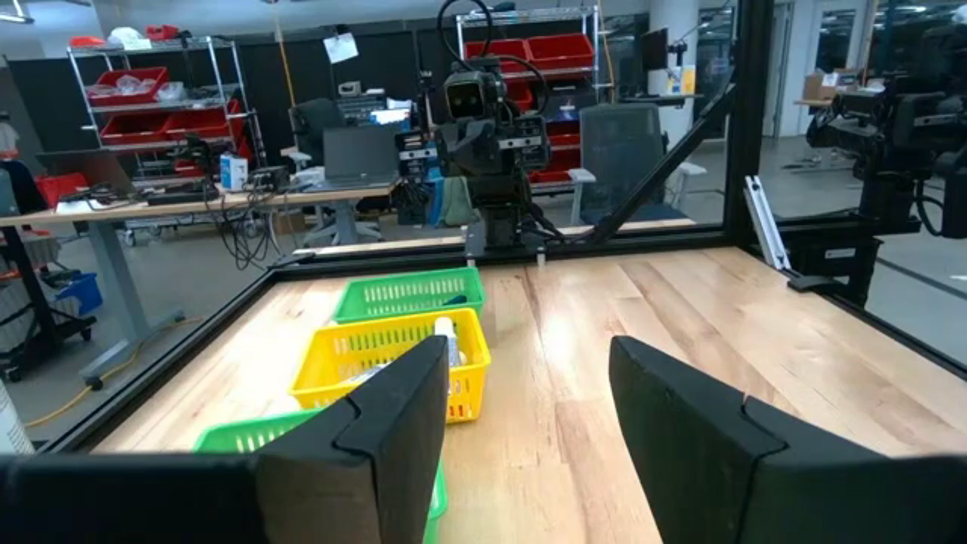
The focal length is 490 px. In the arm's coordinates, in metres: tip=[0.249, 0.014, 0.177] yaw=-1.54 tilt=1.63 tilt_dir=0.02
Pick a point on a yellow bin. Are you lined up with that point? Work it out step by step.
Yellow bin: pixel (354, 346)
Going straight down, the gripper lands: below the picture
Gap right in the picture ~ -0.147 m
Gap up in the picture ~ 0.324 m
Picture right, in the arm's axes = (cos(yaw), sin(yaw)) = (cos(-1.54), sin(-1.54)) = (0.031, -1.000)
Picture up, in the arm's axes = (-sin(yaw), cos(yaw)) = (1.000, 0.031)
Move = gap right * picture right + gap up * picture up = -0.147 * (0.031, -1.000) + 0.324 * (1.000, 0.031) = (0.319, 0.157) m
Goal = tip + move = (0.249, 0.014) + (0.319, 0.157) = (0.568, 0.171) m
Length of the move = sqrt(0.319**2 + 0.157**2) = 0.356 m
Lined up (within 0.02 m)? 0.356 >= 0.02, so no
